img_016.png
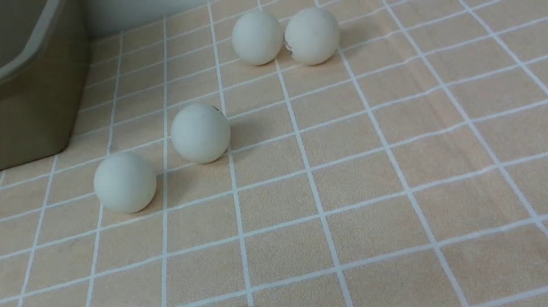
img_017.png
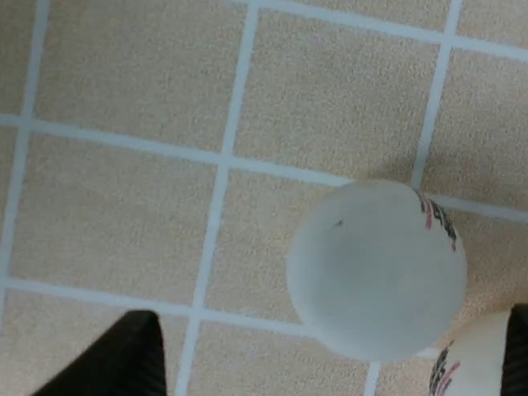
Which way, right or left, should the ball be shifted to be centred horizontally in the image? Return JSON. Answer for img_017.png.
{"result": "left"}

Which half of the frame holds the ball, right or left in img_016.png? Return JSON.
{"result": "left"}

